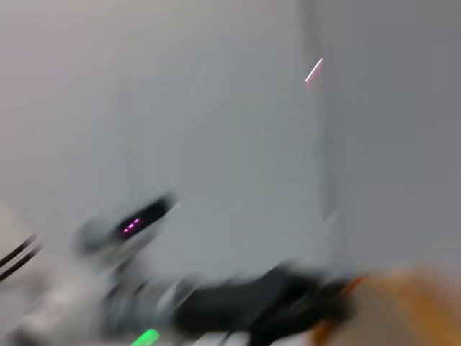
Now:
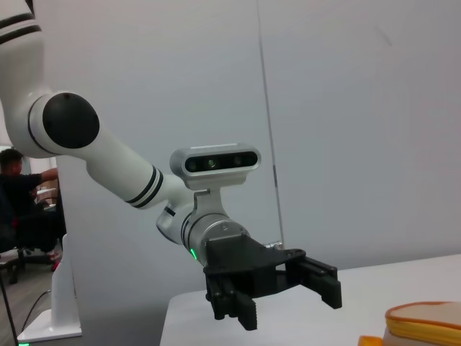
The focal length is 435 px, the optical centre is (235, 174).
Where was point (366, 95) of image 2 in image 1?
[227, 134]
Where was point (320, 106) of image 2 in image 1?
[186, 146]
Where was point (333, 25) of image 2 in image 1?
[190, 71]
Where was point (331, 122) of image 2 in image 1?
[197, 160]
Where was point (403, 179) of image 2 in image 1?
[265, 208]
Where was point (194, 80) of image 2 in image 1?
[54, 125]
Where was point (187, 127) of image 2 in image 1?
[48, 173]
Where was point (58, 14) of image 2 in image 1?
out of view
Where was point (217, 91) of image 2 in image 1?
[79, 135]
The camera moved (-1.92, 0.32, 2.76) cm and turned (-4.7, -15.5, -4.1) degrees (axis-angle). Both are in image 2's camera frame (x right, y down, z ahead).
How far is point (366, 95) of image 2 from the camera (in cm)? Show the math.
In image 1: (227, 134)
Lens distortion: small
With the camera's turn undone = (227, 134) rotated by (4.7, 15.5, 4.1) degrees = (352, 99)
Parallax in x = 352 − 366 = -14 px
Pixels from centre = 352 − 235 = 117 px
Depth = (focal length × move right − pixels from centre × move ahead) / parallax = (435 × (-1.92) − 117 × 2.76) / (-14) = (-835.2 − 322.92) / (-14) = -1158.12 / (-14) = 82.7 cm
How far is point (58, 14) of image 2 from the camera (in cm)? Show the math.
In image 1: out of view, so can't triangulate
Depth by eye ≈ 80.3 cm
